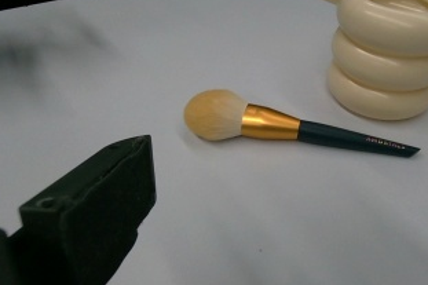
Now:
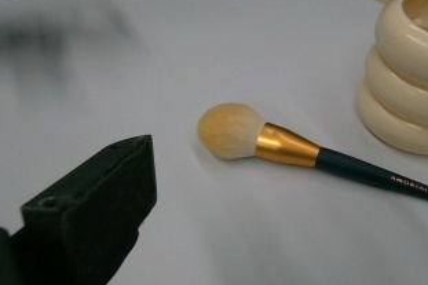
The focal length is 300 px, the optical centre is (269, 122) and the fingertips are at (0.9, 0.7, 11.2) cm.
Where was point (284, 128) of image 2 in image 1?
[265, 107]
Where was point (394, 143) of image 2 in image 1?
[365, 113]
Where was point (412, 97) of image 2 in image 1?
[376, 66]
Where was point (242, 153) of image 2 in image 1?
[229, 132]
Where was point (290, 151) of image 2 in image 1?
[274, 126]
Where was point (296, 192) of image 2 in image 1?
[283, 161]
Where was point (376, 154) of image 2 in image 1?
[350, 124]
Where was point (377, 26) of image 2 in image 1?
[338, 11]
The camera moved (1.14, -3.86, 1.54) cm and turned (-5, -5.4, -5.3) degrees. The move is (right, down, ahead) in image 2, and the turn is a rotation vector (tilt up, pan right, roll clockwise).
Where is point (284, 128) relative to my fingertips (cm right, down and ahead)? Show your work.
Same point in image 1: (265, 107)
Lens distortion: small
Without the rotation = (265, 107) rotated by (5, 5.4, 5.3) degrees = (296, 82)
Disparity in y = 82 - 128 = -46 px
Pixels from centre = 82 - 122 = -40 px
Depth = (focal length · move down - pixels from centre · move ahead) / disparity = (300 · (-3.86) - (-40) · 1.54) / (-46) = (-1158 - (-61.6)) / (-46) = -1096.4 / (-46) = 23.8 cm
Right of the camera = (x - centre x) · depth / focal length = (284 - 269) · 23.8 / 300 = 1.2 cm
Down from the camera = (y - centre y) · depth / focal length = (128 - 122) · 23.8 / 300 = 0.5 cm
From the fingertips = (right, down, depth) - fingertips = (1.2, 0.5, 23.8) - (0.9, 0.7, 11.2) = (0.3, -0.2, 12.6) cm
Between the fingers? no
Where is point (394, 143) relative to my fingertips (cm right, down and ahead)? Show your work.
Same point in image 1: (365, 113)
Lens distortion: small
Without the rotation = (365, 113) rotated by (5, 5.4, 5.3) degrees = (400, 97)
Disparity in y = 97 - 143 = -46 px
Pixels from centre = 97 - 122 = -25 px
Depth = (focal length · move down - pixels from centre · move ahead) / disparity = (300 · (-3.86) - (-25) · 1.54) / (-46) = (-1158 - (-38.5)) / (-46) = -1119.5 / (-46) = 24.3 cm
Right of the camera = (x - centre x) · depth / focal length = (394 - 269) · 24.3 / 300 = 10.1 cm
Down from the camera = (y - centre y) · depth / focal length = (143 - 122) · 24.3 / 300 = 1.7 cm
From the fingertips = (right, down, depth) - fingertips = (10.1, 1.7, 24.3) - (0.9, 0.7, 11.2) = (9.2, 1.0, 13.1) cm
Between the fingers? no
